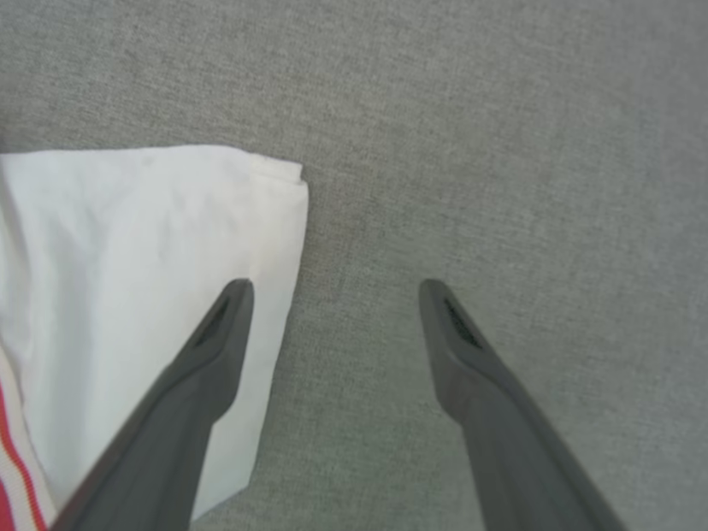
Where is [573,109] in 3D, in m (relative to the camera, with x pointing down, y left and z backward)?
(-0.061, -0.086, -0.166)

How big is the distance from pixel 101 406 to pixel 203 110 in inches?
4.03

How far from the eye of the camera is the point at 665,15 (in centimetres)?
18.0

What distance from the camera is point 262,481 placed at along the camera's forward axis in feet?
0.466

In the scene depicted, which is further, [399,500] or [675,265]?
[675,265]

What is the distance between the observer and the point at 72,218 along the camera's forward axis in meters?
0.123

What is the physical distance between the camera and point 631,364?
0.171 m

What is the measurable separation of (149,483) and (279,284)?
8.4 cm

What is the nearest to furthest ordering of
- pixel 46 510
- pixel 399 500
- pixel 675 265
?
pixel 46 510, pixel 399 500, pixel 675 265

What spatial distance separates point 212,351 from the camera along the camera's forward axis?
0.269 ft

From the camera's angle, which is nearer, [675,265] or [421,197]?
[421,197]

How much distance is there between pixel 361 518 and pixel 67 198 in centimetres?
14.7

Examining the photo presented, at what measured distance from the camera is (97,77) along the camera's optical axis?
0.130 meters

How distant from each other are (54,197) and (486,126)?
15.0 cm

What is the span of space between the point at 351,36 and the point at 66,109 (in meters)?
0.099

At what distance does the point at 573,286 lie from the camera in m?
0.164

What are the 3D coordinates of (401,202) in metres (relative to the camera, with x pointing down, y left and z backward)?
(-0.023, -0.017, -0.150)

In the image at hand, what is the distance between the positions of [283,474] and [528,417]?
0.102 meters

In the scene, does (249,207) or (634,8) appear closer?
(249,207)

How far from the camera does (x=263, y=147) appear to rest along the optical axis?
14.0 centimetres

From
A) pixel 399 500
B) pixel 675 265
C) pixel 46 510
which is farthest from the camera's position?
pixel 675 265

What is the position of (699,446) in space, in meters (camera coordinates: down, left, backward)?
(0.078, -0.149, -0.181)

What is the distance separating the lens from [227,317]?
3.58 inches
